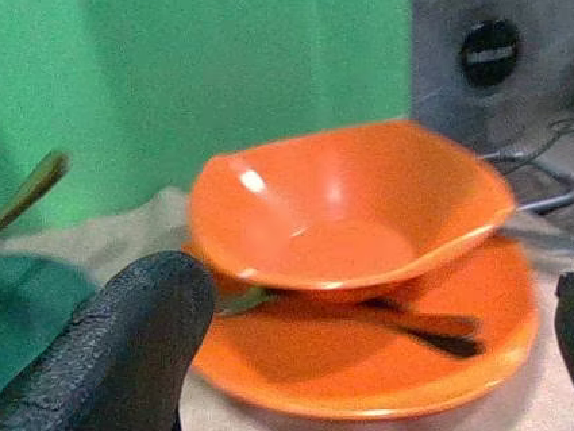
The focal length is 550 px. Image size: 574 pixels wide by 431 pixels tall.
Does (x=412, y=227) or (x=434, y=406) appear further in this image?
(x=412, y=227)

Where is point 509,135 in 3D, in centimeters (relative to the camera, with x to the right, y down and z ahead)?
(34.8, -12.4, 83.3)

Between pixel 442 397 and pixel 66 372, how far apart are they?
0.653ft

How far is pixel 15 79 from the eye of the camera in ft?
1.301

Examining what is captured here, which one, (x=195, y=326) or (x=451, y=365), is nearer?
(x=195, y=326)

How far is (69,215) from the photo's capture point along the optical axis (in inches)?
17.46

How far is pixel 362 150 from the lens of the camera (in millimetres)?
382

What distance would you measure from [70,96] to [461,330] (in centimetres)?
31.4

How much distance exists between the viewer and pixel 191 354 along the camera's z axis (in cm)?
9.2

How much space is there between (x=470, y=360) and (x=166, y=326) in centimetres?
20.3

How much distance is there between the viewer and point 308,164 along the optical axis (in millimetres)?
382

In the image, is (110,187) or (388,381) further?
(110,187)

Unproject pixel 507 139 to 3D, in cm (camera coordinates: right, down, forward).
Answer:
(34.5, -11.8, 83.6)

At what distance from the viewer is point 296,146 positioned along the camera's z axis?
1.258 feet

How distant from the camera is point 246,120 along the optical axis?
17.76 inches

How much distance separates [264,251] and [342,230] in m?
0.058

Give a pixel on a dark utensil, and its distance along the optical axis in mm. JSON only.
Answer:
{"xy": [422, 328], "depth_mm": 275}

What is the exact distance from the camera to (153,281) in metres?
0.081
